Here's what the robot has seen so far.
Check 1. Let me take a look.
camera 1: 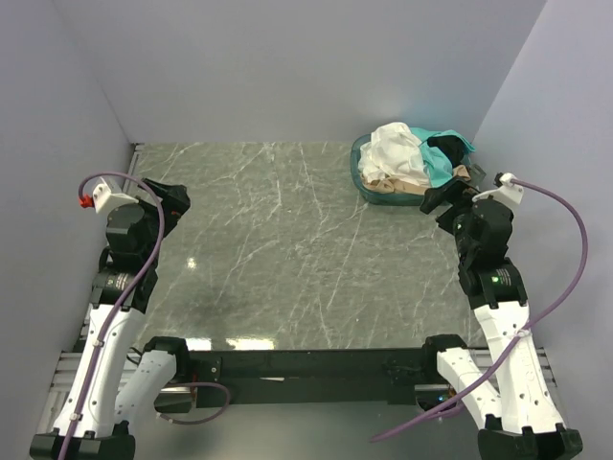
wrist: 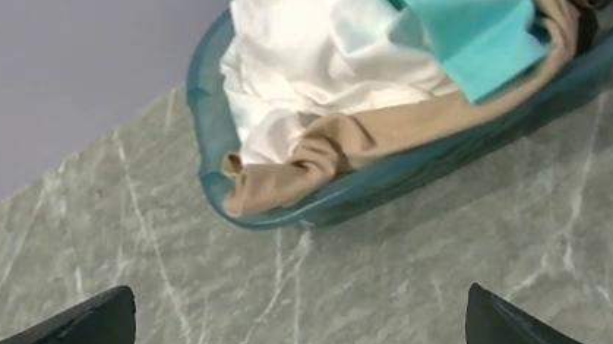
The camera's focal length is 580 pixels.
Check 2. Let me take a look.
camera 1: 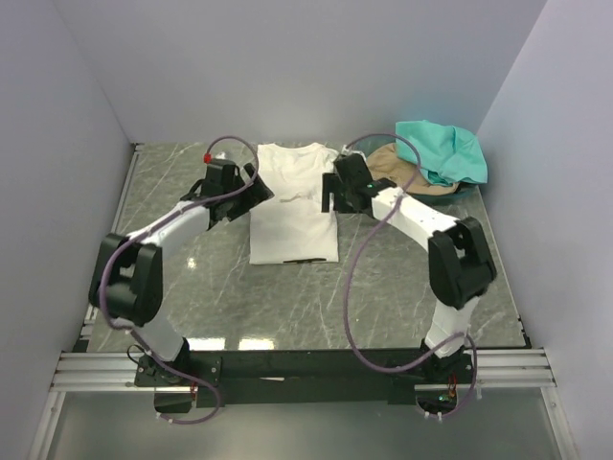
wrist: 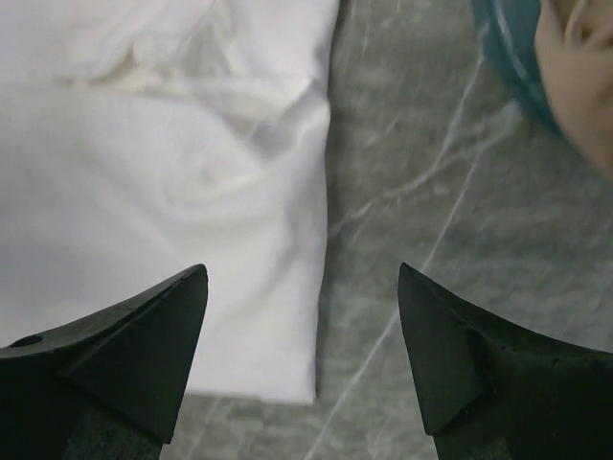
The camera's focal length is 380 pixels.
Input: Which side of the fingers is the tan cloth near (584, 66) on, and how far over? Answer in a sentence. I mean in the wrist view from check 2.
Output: Lining my fingers up with the tan cloth near (584, 66) takes a sideways move of 9.1 centimetres to the right.
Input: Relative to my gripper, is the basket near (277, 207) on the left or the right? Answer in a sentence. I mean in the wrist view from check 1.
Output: To bring the tool in line with the basket near (277, 207), nudge it left.
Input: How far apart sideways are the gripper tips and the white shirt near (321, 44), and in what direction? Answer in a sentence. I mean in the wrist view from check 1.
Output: The left-right offset of the white shirt near (321, 44) with respect to the end effector is 0.6 centimetres to the right.
